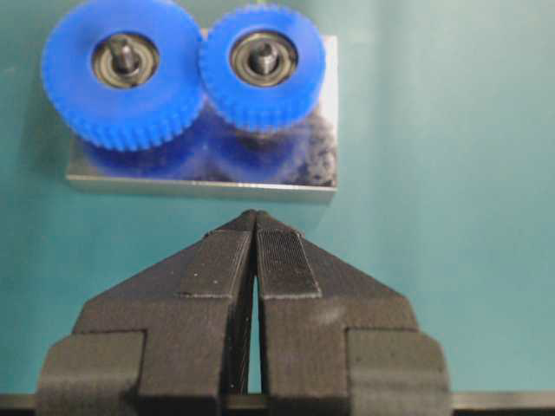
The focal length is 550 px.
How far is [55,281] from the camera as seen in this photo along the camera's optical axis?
11.63 inches

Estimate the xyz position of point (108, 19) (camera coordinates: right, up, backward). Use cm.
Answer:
(-8.0, 9.3, -27.7)

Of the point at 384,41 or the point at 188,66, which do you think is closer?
the point at 188,66

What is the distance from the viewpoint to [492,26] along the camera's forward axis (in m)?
0.361

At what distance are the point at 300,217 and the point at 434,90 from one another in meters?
0.120

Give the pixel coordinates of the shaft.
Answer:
(264, 60)

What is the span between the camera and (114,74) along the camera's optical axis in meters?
0.268

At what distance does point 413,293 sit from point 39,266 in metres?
0.203

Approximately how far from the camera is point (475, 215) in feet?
1.042

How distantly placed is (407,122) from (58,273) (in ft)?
0.719

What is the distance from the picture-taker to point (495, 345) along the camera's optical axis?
0.964 ft

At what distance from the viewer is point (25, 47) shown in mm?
342

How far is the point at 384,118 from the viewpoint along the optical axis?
1.100ft

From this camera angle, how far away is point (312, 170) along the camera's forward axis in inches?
12.08

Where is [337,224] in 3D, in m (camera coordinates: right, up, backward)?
(0.040, -0.012, -0.312)

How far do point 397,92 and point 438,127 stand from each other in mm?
33

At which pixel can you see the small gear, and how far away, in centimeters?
[226,92], 25.6 centimeters

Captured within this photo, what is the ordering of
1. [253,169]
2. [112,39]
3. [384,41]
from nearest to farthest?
[112,39], [253,169], [384,41]

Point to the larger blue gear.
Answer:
[77, 99]

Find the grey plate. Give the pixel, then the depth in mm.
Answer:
(200, 185), 300 mm

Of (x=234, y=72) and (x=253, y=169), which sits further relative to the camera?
(x=253, y=169)
